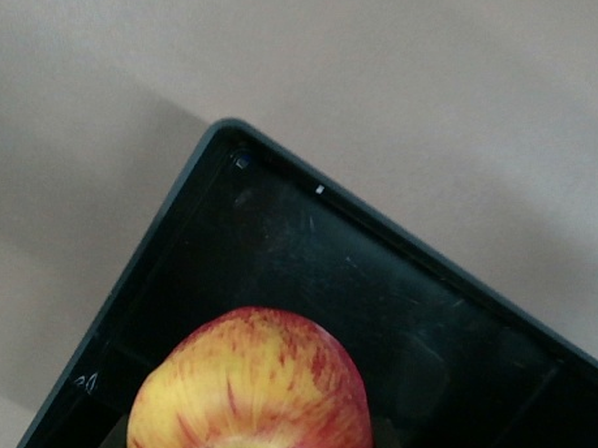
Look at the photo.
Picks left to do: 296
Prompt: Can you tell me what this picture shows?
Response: A red and yellow apple sits in a dark tray on a plain, pale surface, with the bottom of the apple cut off by the edge of the picture.

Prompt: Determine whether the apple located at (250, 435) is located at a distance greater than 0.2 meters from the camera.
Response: No.

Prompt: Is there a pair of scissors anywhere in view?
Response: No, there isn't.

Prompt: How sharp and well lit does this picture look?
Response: It is a bit soft and grainy, with dim, uneven light and soft shadows.

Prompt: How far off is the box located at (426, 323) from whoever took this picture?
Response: The depth is 0.362 meters.

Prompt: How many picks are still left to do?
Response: 296 picks

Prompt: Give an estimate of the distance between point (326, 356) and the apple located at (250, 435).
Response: Somewhere around 0.029 meters.

